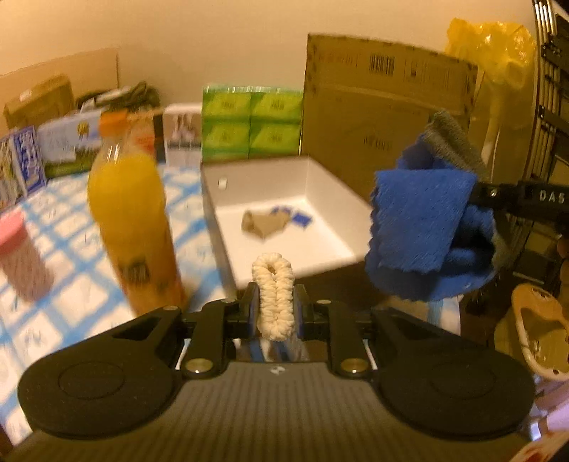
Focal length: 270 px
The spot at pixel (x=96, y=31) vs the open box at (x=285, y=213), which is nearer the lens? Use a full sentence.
Depth-wise, of the spot at pixel (x=96, y=31) and the open box at (x=285, y=213), the nearer is the open box at (x=285, y=213).
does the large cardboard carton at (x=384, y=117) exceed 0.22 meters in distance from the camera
Yes
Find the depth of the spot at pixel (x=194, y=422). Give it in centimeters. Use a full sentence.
From the viewpoint of this photo, the spot at pixel (x=194, y=422) is 3.9 centimeters away.
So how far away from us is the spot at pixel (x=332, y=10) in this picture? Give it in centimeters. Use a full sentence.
The spot at pixel (x=332, y=10) appears at a camera distance of 84.8 centimeters.
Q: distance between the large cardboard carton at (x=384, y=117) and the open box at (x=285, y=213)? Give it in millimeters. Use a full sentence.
A straight line from the large cardboard carton at (x=384, y=117) to the open box at (x=285, y=213) would be 312 millimeters long.
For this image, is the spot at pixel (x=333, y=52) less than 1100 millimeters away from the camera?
Yes
